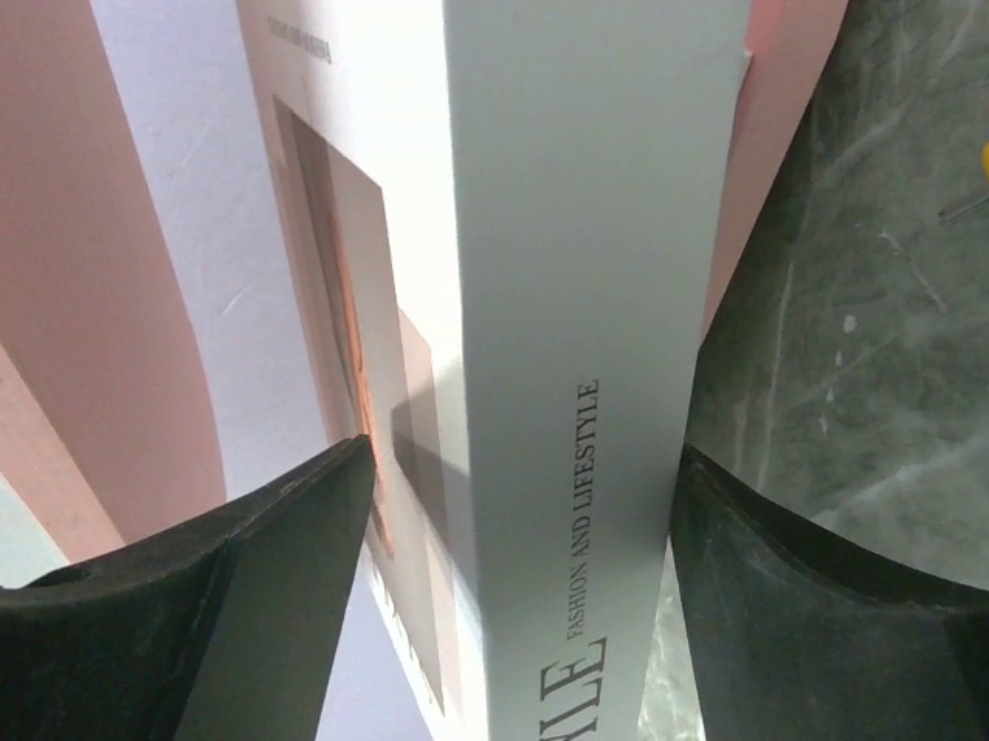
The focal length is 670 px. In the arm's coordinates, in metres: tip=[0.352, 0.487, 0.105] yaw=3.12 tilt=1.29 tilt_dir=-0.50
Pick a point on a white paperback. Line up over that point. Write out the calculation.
White paperback: at (498, 132)
Going straight down, the gripper lands at: (835, 399)
Error right in the image ≈ 0.050 m, ignoring height (the point only appears left of the landing spot because of the viewpoint)
Error up in the image ≈ 0.071 m
Image right, in the arm's axes = (cos(yaw), sin(yaw)) = (cos(3.12), sin(3.12)) = (-1.000, 0.022)
Image up, in the arm's axes = (-sin(yaw), cos(yaw)) = (-0.022, -1.000)
Move = error right × image right + error up × image up = 0.050 × (-1.000, 0.022) + 0.071 × (-0.022, -1.000) = (-0.052, -0.070) m
New position = tip + move = (0.352, 0.487) + (-0.052, -0.070) = (0.300, 0.417) m
Length of the move = √((-0.052)² + (-0.070)²) = 0.087 m
Lined up already (within 0.02 m)? 0.087 ≥ 0.02, so no
